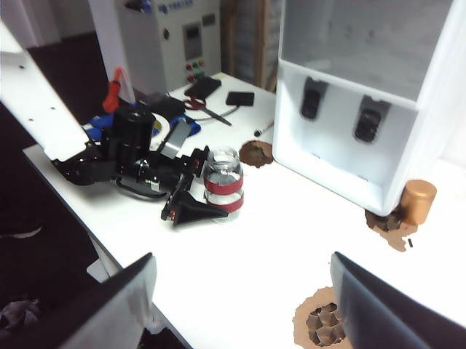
Q1. In a straight line, how far is the bottle at column 222, row 182 from the fingertips?
A1. 41 centimetres

